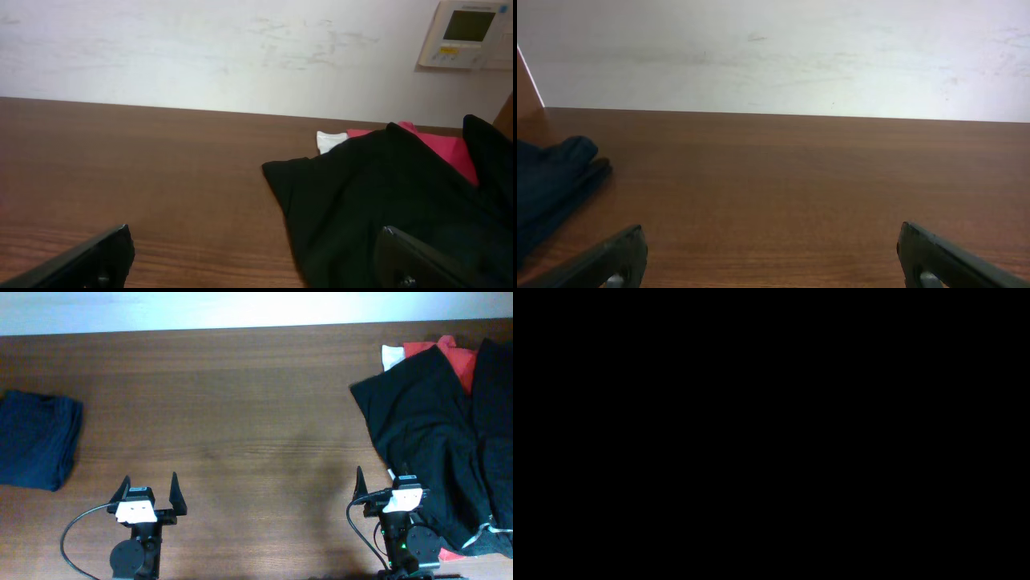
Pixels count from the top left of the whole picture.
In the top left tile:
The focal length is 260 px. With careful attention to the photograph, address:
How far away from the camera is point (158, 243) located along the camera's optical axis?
0.293 metres

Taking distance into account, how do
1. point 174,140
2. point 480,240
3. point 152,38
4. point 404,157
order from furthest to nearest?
1. point 152,38
2. point 174,140
3. point 404,157
4. point 480,240

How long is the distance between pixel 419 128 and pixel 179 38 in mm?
590

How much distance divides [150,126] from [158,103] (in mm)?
110

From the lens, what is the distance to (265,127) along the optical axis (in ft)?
1.849

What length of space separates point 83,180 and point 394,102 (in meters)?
0.644

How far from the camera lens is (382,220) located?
0.317m

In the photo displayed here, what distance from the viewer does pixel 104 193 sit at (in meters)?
0.360

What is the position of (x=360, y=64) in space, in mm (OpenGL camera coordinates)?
(235, 173, -570)

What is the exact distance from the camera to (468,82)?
579 mm

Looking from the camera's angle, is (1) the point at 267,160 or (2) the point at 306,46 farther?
(2) the point at 306,46

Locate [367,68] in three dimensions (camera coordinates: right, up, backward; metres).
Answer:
(0.251, 0.166, -0.574)

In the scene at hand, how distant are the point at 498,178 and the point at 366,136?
19.2cm

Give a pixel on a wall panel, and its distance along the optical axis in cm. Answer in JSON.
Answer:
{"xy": [469, 32], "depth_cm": 51.4}

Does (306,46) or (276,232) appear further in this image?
(306,46)

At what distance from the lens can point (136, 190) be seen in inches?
14.58

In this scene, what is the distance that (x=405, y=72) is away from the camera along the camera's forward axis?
0.574 metres

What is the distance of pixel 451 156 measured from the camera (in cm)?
44.1

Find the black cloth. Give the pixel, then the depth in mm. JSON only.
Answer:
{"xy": [384, 199], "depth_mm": 353}
